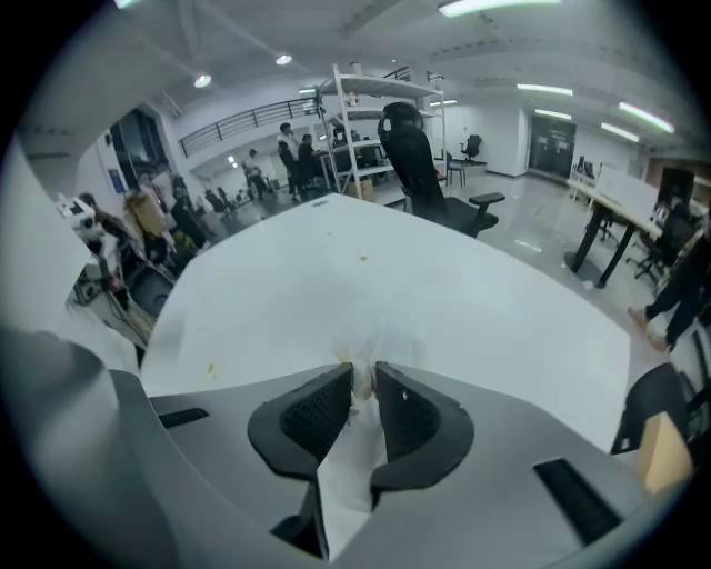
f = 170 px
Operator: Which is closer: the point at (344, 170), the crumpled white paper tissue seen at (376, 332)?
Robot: The crumpled white paper tissue seen at (376, 332)
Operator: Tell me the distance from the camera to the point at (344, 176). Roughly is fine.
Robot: Roughly 91 in
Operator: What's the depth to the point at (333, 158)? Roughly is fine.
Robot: Roughly 84 in
